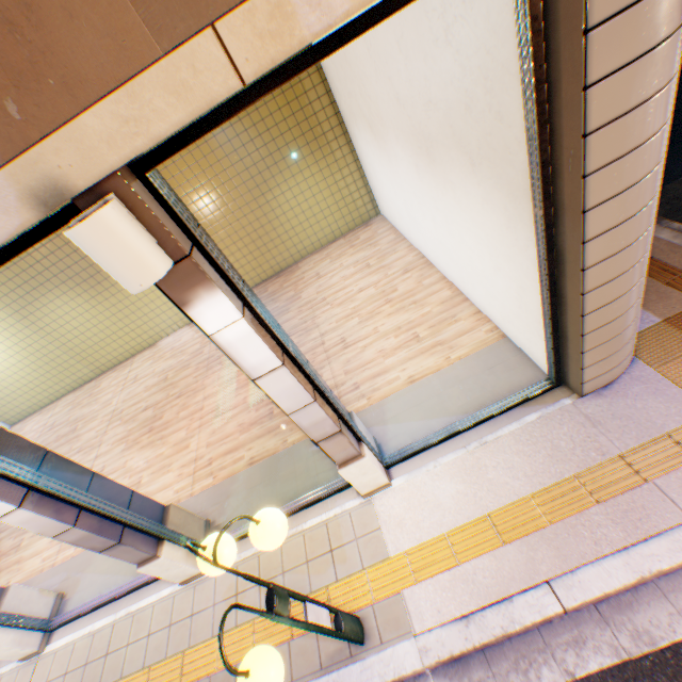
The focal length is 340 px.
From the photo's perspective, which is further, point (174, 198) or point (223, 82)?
point (174, 198)

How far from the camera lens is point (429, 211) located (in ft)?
18.4

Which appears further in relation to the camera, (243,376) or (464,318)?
(243,376)

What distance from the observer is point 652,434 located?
141 inches

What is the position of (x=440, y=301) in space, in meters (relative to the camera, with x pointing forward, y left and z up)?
(6.39, -1.87, 0.75)

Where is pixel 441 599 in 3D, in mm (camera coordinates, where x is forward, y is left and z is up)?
(3424, -1011, -2595)

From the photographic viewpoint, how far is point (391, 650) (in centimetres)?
333

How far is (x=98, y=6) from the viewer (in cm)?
146

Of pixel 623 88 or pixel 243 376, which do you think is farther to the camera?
pixel 243 376

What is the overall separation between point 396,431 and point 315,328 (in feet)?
11.0

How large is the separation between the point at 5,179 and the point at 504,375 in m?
5.19

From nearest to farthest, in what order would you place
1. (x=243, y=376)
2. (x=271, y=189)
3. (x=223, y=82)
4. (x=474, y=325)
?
(x=223, y=82)
(x=474, y=325)
(x=243, y=376)
(x=271, y=189)

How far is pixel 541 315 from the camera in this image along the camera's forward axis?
3.69 metres

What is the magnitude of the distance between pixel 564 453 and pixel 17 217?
5.05 meters

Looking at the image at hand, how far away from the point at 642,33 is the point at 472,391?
12.5 ft

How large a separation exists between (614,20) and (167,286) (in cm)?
302

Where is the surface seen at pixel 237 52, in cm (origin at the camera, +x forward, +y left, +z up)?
(164, 50, 139)

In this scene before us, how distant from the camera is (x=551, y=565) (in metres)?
3.24

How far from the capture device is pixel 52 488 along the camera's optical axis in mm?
3459

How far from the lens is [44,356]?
10.2 meters

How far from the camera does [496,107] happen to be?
274 cm

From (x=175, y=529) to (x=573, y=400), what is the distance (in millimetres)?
5421

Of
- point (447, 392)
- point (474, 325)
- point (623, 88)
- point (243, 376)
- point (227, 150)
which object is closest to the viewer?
point (623, 88)
